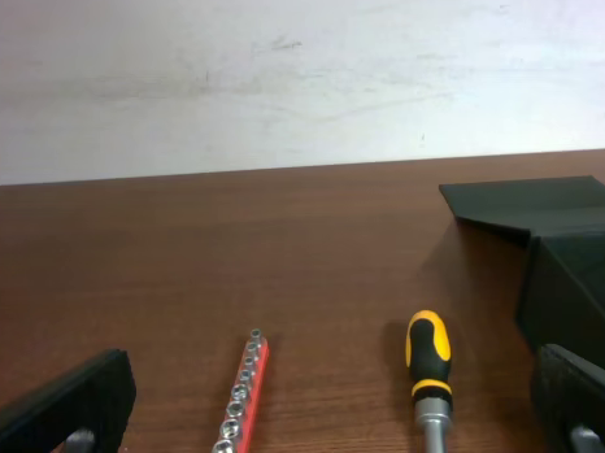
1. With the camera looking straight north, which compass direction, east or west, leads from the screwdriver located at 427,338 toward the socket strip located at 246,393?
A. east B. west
B
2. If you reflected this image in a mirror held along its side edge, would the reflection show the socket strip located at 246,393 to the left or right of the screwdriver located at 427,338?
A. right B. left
A
